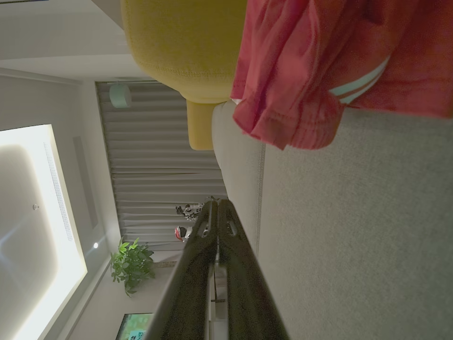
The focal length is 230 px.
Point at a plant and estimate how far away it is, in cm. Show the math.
Pixel: (130, 260)
Endpoints: (113, 278), (148, 250)
Size in the image = √((148 − 113)² + (278 − 250)²) = 45 px
Real size ≈ 66.3 cm
Distance = focal length × real size / size in the image = 230 × 66.3 / 45 = 338.9 cm
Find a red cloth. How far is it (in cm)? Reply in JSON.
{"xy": [317, 41], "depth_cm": 9.9}
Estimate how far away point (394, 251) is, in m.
0.14
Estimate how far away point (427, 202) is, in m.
0.12
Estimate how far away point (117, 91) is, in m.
3.00
